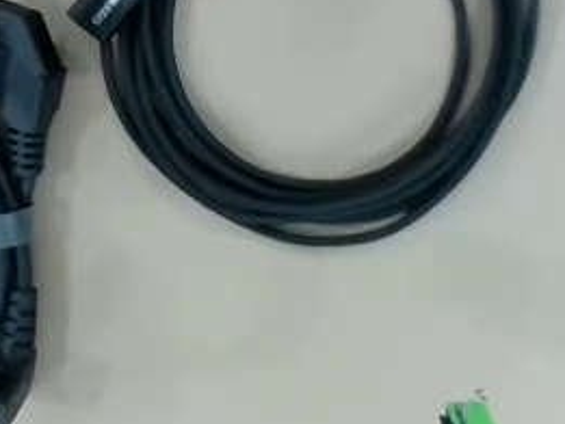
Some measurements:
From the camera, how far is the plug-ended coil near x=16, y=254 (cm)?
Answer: 27 cm
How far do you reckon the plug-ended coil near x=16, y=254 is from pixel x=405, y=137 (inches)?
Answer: 6 in
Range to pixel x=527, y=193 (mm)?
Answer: 286 mm
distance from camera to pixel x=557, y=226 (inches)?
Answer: 11 in
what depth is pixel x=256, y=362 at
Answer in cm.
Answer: 30 cm
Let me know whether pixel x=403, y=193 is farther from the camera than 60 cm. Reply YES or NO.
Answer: NO
